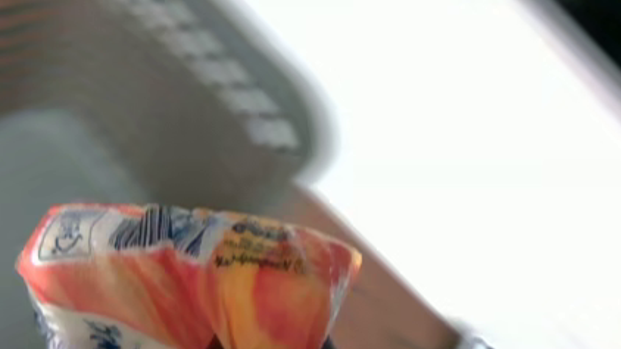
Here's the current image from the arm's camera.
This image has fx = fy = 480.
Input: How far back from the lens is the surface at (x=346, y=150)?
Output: Roughly 68.3 centimetres
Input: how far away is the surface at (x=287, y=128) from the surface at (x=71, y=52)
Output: Roughly 22.2 centimetres
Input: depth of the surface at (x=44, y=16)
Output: Roughly 37.8 centimetres
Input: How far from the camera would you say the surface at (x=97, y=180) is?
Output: Roughly 49.6 centimetres
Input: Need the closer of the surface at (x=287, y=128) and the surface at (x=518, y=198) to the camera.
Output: The surface at (x=287, y=128)
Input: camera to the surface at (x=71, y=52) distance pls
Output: Roughly 43.5 centimetres
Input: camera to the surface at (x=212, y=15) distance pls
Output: Roughly 38.5 centimetres
